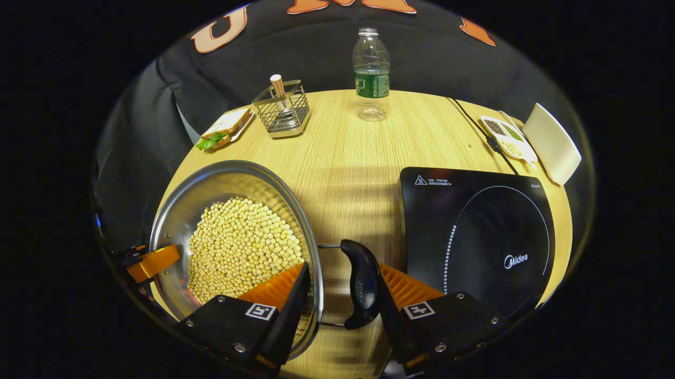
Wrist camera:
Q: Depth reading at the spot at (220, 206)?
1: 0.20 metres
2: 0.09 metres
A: 1
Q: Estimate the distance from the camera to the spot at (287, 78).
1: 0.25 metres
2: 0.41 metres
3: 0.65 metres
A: 2
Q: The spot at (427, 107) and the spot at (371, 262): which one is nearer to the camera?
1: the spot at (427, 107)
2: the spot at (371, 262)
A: 2
